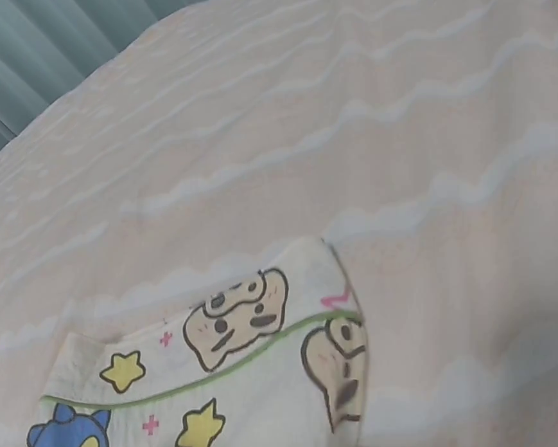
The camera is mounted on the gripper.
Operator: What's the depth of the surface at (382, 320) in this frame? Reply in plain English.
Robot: From the lens, the surface at (382, 320) is about 11.4 cm away.
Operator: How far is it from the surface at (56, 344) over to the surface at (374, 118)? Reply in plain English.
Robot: Going straight from the surface at (56, 344) to the surface at (374, 118) covers 22.9 cm.
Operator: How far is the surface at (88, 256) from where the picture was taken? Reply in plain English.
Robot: The z-distance from the camera to the surface at (88, 256) is 21.0 cm.
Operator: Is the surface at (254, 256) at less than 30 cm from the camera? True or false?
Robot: true
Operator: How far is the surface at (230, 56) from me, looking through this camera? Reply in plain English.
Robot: The distance between the lens and the surface at (230, 56) is 36.8 cm.
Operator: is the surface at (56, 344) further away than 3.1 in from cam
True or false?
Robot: true
